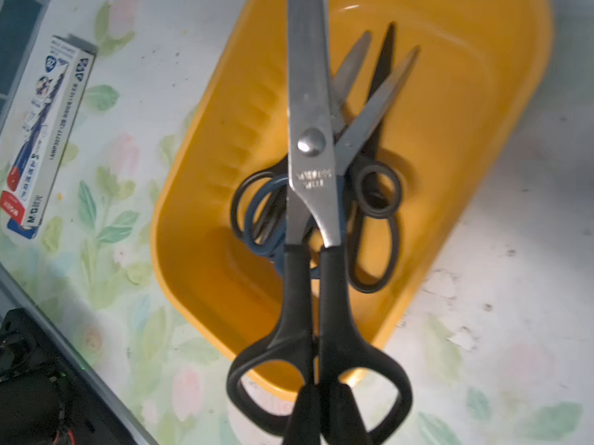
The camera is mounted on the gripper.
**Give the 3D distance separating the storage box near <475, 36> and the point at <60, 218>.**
16.1 inches.

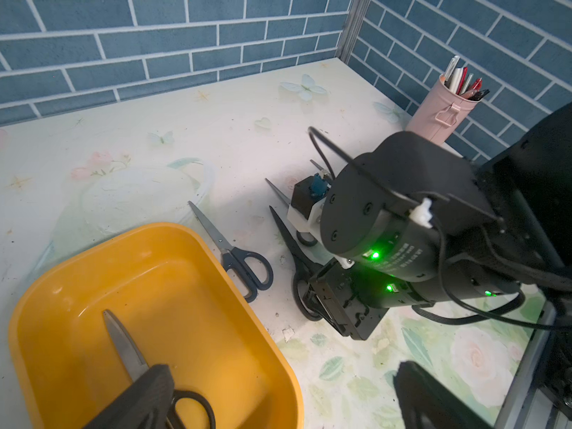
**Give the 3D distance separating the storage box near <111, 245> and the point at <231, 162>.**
8.8 inches.

